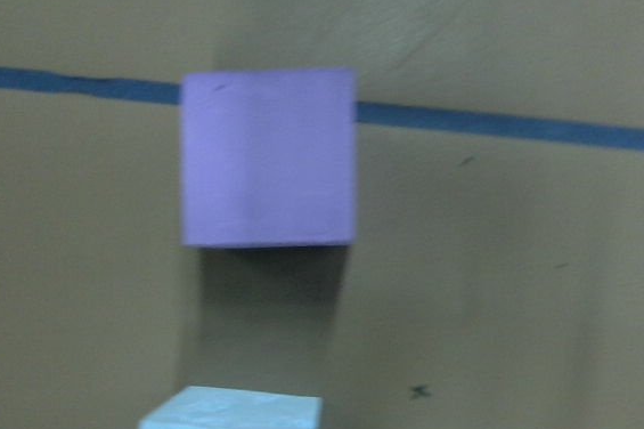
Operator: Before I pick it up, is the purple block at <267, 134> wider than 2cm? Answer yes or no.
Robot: yes
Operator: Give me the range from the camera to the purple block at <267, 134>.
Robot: 18.3cm
